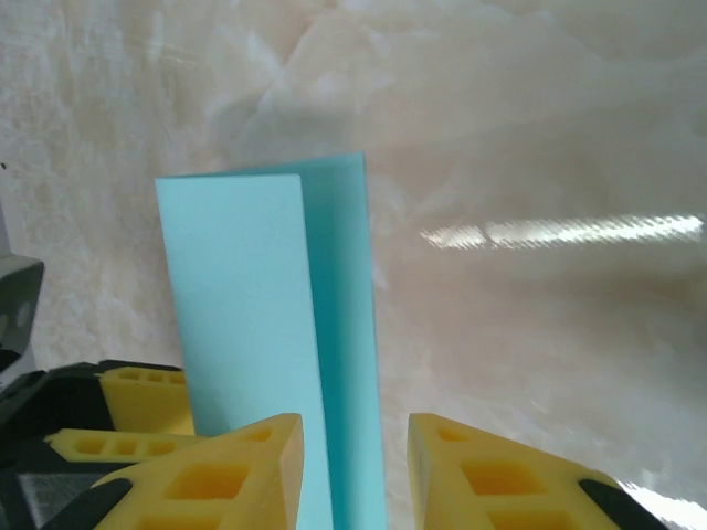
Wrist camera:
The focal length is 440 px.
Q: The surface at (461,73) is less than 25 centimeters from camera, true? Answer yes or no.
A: Yes.
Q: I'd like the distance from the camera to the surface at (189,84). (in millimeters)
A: 204 millimeters.
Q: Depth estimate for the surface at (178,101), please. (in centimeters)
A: Roughly 21.4 centimeters.
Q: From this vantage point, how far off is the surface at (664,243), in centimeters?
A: Roughly 9.3 centimeters.
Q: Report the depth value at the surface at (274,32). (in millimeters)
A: It's 159 millimeters away.
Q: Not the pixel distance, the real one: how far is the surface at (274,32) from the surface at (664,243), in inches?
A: 5.6 inches or so.
